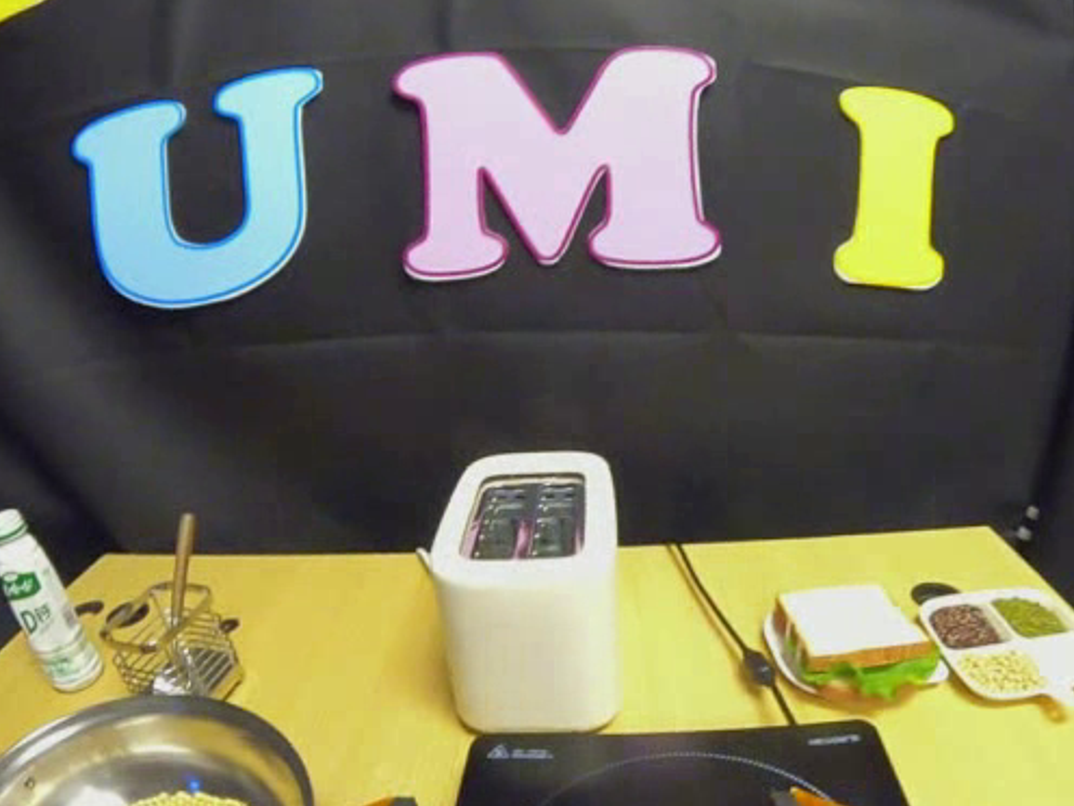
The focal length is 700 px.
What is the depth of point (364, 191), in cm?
68.9
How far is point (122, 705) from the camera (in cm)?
41.6
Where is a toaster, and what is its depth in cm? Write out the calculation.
Position in the image: (527, 536)
Endpoints: (439, 594), (616, 589)
Span in the image = √((616 − 439)² + (594 − 589)²) = 177 px
Physical span ≈ 11.8 cm
Depth = focal length × physical span / span in the image = 700 × 11.8 / 177 = 46.7 cm
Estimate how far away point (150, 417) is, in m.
0.768
